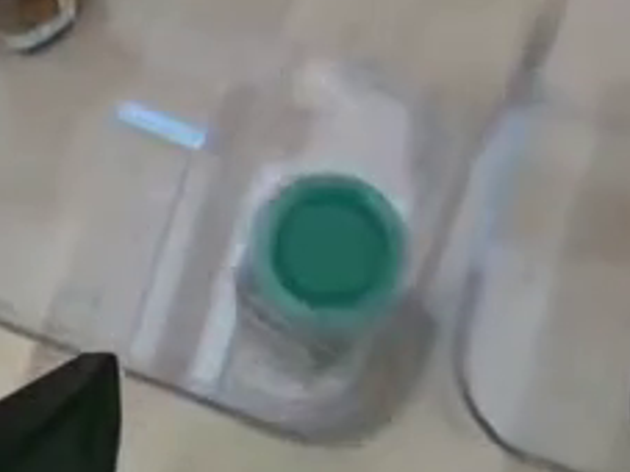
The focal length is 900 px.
As the crow flies, the spot at pixel (570,1) to the green lid located at (331,254) is 0.204 meters.
Of the spot at pixel (123,179) and the green lid located at (331,254), the shallower in depth is the green lid located at (331,254).
In this image, the depth of the spot at pixel (90,290) is roughly 0.351 meters.
A string stretched from the spot at pixel (123,179) to the spot at pixel (4,292) would measure 0.065 meters.
The spot at pixel (4,292) sits 0.349 meters from the camera.
The spot at pixel (467,459) lies at roughly 0.342 meters from the camera.
From where the picture was taken, the spot at pixel (320,98) is about 0.373 meters away.
